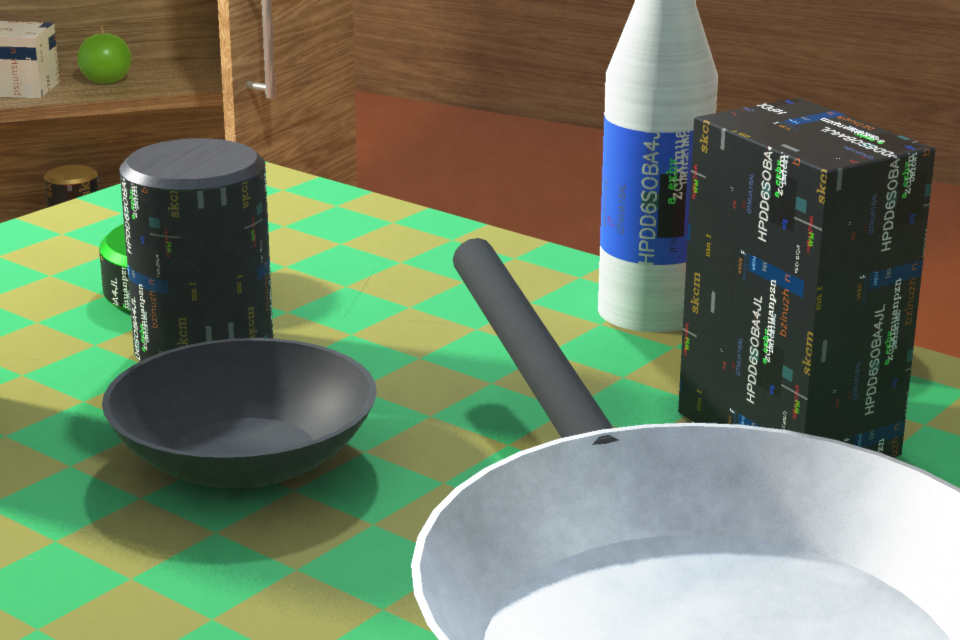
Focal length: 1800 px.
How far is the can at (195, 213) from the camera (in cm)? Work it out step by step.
Physical span: about 10.7 cm
Edge pixels: (190, 139), (206, 341)
Span in the image = sqrt((206 - 190)^2 + (341 - 139)^2) = 203 px
Distance = focal length * physical span / span in the image = 1800 * 10.7 / 203 = 94.9 cm
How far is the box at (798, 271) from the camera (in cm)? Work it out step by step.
Physical span: about 11.1 cm
Edge pixels: (686, 259), (920, 285)
Span in the image = sqrt((920 - 686)^2 + (285 - 259)^2) = 235 px
Distance = focal length * physical span / span in the image = 1800 * 11.1 / 235 = 85.0 cm
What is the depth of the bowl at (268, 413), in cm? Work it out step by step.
Physical span: about 12.1 cm
Edge pixels: (103, 413), (368, 413)
Span in the image = 368 - 103 = 265 px
Distance = focal length * physical span / span in the image = 1800 * 12.1 / 265 = 82.2 cm
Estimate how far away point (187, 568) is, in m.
0.763
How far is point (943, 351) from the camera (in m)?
2.667
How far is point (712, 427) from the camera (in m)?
0.788
